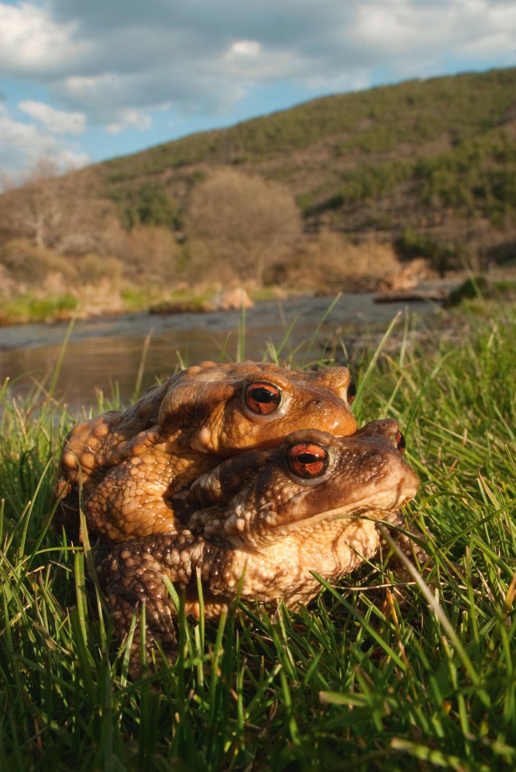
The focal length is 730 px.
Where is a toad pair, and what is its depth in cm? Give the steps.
Pixel: (233, 489)
Edge pixels: (69, 516), (399, 449)
Size in pixels = sqrt((399 - 69)**2 + (516 - 449)**2) = 337 px
True size ~ 9.0 cm
Distance from the camera = focal length * true size / size in pixels = 730 * 9.0 / 337 = 19.5 cm
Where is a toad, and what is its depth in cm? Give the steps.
Pixel: (265, 528)
Edge pixels: (112, 609), (401, 456)
Size in pixels = sqrt((401 - 112)**2 + (609 - 456)**2) = 327 px
True size ~ 8.5 cm
Distance from the camera = focal length * true size / size in pixels = 730 * 8.5 / 327 = 19.0 cm
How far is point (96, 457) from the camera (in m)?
0.222
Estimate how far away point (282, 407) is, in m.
0.194
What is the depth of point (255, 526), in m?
0.182
